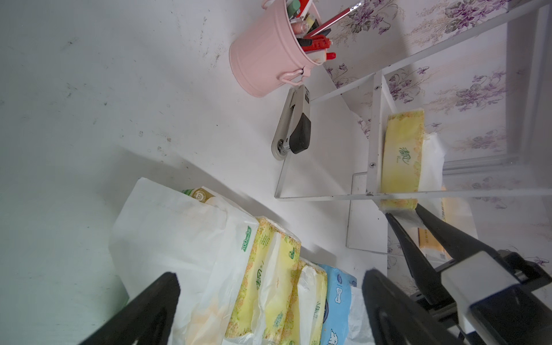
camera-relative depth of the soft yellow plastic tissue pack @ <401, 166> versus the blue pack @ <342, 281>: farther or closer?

closer

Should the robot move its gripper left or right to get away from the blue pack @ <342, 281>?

left

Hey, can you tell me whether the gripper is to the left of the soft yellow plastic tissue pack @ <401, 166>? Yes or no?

Yes

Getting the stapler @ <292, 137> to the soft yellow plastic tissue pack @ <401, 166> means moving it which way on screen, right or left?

right

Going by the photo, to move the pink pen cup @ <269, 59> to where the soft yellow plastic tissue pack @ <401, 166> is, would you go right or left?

right

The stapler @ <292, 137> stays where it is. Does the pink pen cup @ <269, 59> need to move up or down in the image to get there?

down

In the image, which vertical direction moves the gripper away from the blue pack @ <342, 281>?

up

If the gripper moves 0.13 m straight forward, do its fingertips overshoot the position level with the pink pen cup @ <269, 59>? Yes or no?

No

